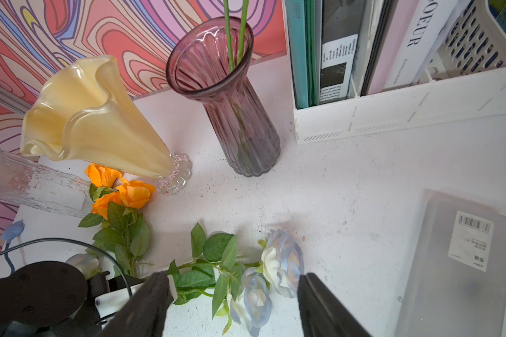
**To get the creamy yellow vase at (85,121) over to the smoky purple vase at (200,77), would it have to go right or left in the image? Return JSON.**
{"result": "right"}

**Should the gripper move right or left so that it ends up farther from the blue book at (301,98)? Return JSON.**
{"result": "left"}

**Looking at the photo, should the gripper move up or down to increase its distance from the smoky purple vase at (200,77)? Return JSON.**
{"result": "down"}

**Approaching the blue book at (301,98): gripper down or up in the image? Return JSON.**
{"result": "up"}

